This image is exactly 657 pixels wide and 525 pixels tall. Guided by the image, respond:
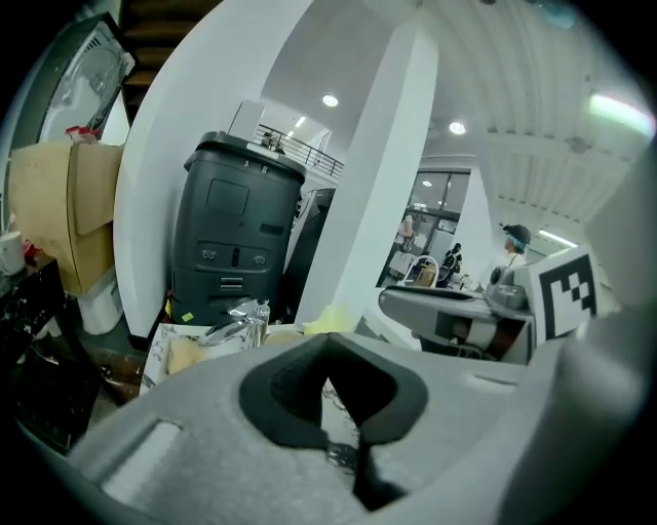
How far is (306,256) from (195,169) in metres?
0.791

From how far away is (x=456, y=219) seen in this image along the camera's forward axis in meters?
4.428

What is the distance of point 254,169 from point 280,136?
596.6 centimetres

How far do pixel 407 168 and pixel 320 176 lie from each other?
5.758 metres

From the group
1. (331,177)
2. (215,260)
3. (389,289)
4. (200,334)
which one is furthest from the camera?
(331,177)

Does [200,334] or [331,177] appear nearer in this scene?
[200,334]

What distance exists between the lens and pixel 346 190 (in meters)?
0.597

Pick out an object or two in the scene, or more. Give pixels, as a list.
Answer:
- cloth [329,323]

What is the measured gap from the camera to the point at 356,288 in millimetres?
604

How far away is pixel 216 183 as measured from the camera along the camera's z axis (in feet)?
1.629

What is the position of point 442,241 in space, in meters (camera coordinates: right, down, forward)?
(4.153, -0.633, 4.799)

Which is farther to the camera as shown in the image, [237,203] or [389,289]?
[237,203]

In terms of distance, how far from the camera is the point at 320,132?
16.025ft

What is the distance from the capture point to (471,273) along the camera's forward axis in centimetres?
339.9

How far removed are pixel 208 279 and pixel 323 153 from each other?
6352mm

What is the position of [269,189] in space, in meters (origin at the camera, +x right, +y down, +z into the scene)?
(-0.256, -0.310, 0.628)

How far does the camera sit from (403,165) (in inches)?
19.78

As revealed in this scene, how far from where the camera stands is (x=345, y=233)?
56.3cm
